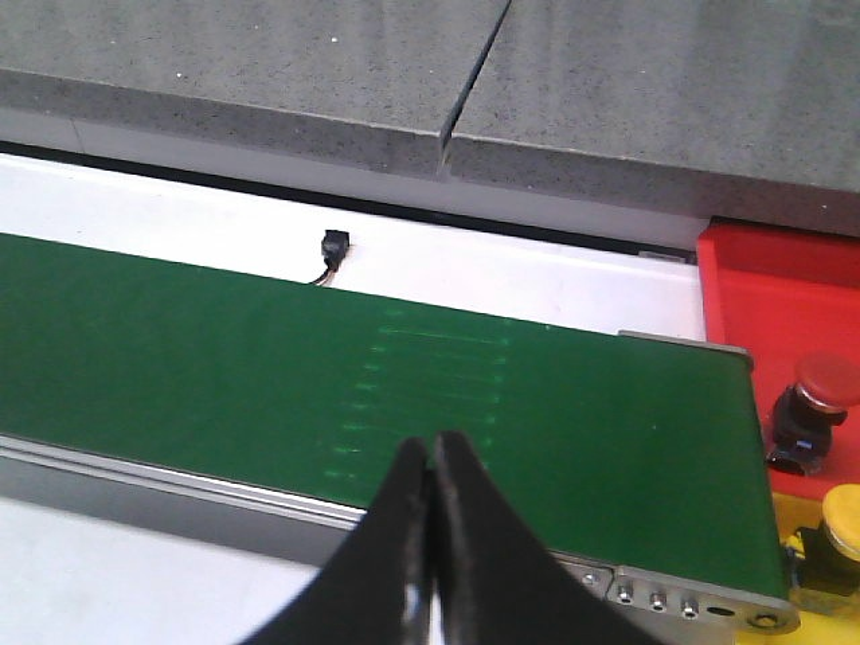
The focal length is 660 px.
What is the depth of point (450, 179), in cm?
56.6
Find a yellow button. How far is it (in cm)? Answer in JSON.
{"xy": [840, 507], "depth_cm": 32.1}
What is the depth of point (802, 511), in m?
0.374
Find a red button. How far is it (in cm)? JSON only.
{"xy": [828, 376], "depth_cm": 37.4}
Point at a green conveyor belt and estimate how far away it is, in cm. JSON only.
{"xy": [288, 386], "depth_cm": 37.1}
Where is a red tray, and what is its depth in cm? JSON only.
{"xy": [781, 289], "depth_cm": 54.4}
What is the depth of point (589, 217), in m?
0.566
